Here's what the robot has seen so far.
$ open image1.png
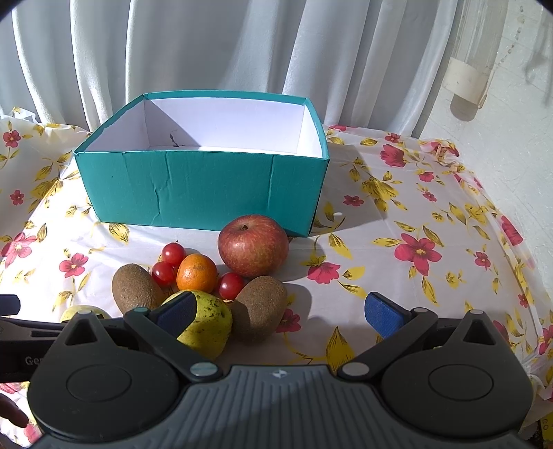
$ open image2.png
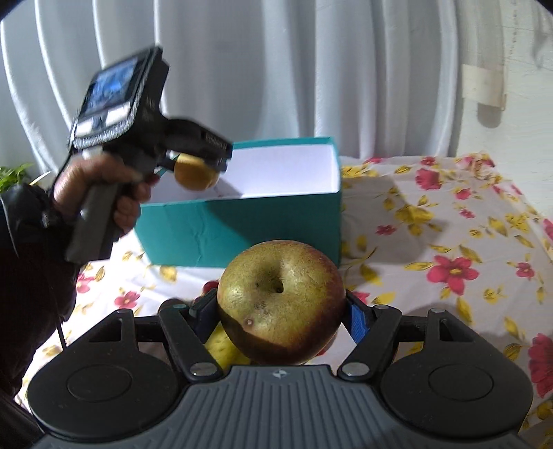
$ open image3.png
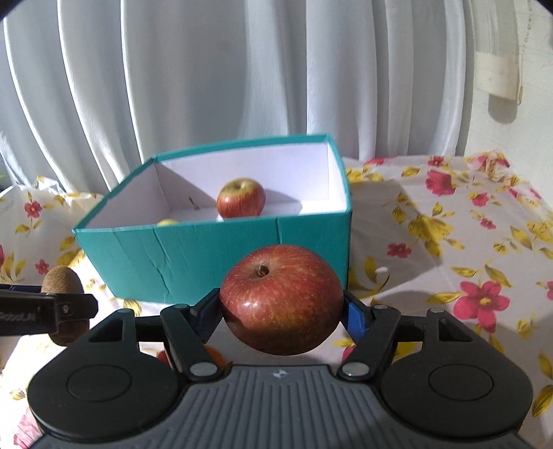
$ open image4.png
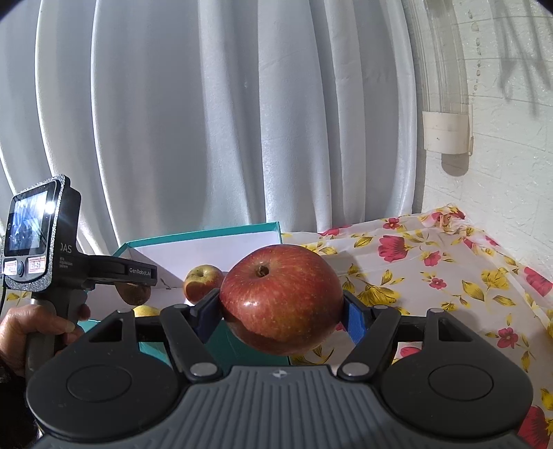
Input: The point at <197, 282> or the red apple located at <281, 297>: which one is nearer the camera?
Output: Of the two, the point at <197, 282> and the red apple located at <281, 297>, the one nearest the camera is the red apple located at <281, 297>.
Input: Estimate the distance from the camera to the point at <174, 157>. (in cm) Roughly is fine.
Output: The image puts the point at <174, 157> at a depth of 47 cm.
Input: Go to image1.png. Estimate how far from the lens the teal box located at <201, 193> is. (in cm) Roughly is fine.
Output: Seen from the camera, the teal box located at <201, 193> lies at a depth of 26 cm.
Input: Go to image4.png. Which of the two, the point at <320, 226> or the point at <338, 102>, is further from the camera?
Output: Of the pair the point at <320, 226> and the point at <338, 102>, the one farther out is the point at <320, 226>.
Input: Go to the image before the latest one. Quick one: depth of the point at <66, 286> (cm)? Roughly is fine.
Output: The camera is separated from the point at <66, 286> by 14 cm.
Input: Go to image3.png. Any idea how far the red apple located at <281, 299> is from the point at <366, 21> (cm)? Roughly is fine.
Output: The vector from the red apple located at <281, 299> to the point at <366, 21> has a length of 50 cm.
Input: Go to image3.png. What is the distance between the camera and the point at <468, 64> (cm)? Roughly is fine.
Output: Looking through the camera, the point at <468, 64> is about 36 cm away.
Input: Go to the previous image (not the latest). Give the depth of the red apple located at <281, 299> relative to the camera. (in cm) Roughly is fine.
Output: The camera is separated from the red apple located at <281, 299> by 10 cm.
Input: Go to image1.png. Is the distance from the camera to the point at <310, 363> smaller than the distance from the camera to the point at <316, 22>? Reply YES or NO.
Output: YES.
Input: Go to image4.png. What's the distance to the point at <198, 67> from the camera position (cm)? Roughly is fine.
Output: The point at <198, 67> sits 41 cm from the camera.
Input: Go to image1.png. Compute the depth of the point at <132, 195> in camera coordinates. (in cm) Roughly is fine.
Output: The point at <132, 195> is at a depth of 26 cm.
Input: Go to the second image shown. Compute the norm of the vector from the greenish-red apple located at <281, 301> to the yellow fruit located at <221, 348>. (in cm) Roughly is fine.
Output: The greenish-red apple located at <281, 301> and the yellow fruit located at <221, 348> sit about 12 cm from each other.
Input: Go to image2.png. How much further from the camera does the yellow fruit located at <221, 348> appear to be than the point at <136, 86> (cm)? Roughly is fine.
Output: Depth-wise, the yellow fruit located at <221, 348> exceeds the point at <136, 86> by 4 cm.
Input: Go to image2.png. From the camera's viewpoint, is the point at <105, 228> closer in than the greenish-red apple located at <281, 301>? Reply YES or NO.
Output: NO.
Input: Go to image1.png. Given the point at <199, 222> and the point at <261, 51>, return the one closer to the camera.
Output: Measured from the camera, the closer of the point at <199, 222> and the point at <261, 51> is the point at <199, 222>.
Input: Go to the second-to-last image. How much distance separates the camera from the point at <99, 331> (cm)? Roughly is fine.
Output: The distance from the camera to the point at <99, 331> is 7 cm.
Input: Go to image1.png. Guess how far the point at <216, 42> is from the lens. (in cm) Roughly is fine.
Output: From where the picture was taken, the point at <216, 42> is about 39 cm away.
